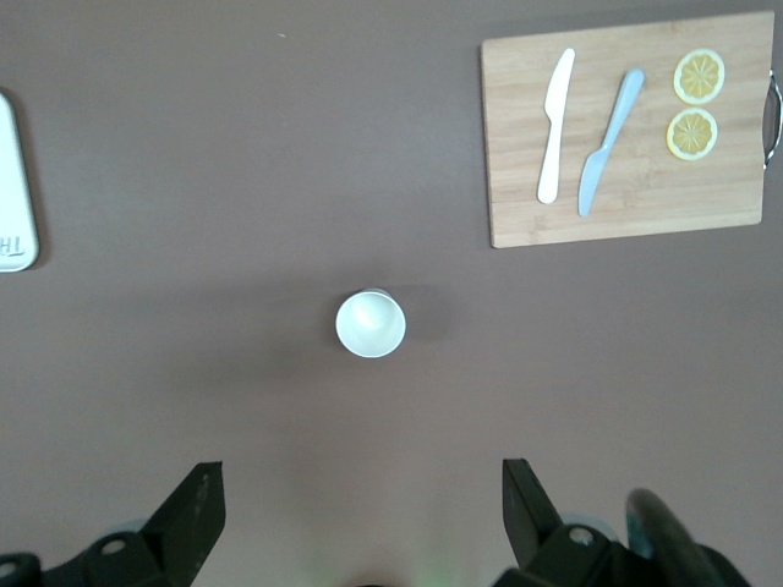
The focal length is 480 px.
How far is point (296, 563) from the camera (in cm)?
67.7
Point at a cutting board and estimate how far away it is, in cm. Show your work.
Location: (624, 184)
Endpoints: (622, 25), (642, 235)
Size in pixels = √((642 − 622)² + (235 − 25)²) = 211 px
True size ≈ 24.2 cm
Depth = focal length × true size ÷ size in pixels = 480 × 24.2 ÷ 211 = 55.1 cm
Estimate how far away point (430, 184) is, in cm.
57.9
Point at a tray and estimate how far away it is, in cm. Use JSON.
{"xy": [14, 184], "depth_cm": 57.3}
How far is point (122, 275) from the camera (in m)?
0.599
